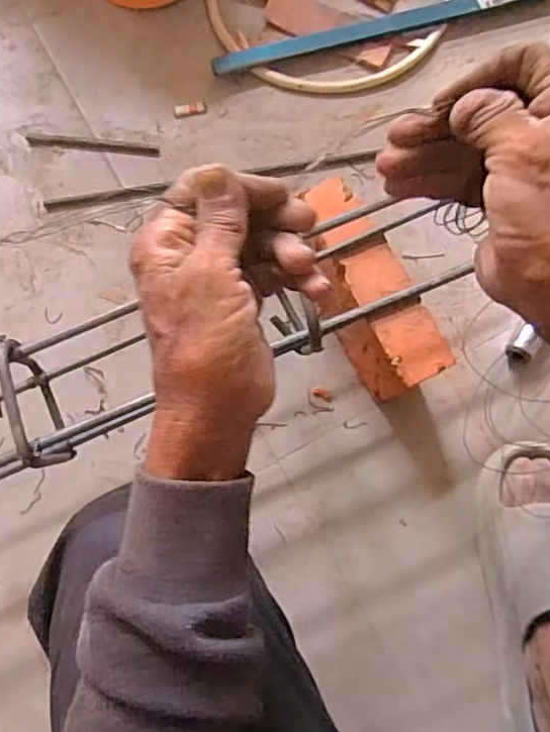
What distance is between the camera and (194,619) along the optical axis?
26.5 cm

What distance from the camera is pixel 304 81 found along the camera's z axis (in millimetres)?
655

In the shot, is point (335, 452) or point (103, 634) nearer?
point (103, 634)

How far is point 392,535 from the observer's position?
593 millimetres

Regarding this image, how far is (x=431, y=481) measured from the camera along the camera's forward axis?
600 millimetres

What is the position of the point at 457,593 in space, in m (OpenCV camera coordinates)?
(0.156, 0.198, 0.586)

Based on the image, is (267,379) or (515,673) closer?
(267,379)

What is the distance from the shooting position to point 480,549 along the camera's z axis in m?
0.59

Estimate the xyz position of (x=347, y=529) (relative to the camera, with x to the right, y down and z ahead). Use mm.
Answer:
(63, 148, 591)

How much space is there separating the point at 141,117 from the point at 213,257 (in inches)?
17.43

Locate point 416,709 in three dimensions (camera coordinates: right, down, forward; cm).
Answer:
(11.5, 28.7, 56.4)

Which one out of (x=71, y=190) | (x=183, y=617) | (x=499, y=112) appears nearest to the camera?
(x=183, y=617)

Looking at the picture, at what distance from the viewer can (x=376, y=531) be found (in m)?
0.59

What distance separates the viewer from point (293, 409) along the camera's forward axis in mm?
603

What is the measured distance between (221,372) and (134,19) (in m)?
0.56

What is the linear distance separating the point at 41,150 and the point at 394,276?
0.39m

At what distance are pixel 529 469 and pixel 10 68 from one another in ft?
2.17

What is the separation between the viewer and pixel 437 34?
663mm

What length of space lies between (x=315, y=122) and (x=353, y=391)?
0.28 meters

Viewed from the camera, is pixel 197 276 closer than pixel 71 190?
Yes

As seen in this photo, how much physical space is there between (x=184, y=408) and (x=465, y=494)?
1.324ft

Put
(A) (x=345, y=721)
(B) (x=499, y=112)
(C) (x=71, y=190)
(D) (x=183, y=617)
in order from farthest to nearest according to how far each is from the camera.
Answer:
(C) (x=71, y=190) → (A) (x=345, y=721) → (B) (x=499, y=112) → (D) (x=183, y=617)

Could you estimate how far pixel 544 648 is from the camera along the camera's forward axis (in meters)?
0.53
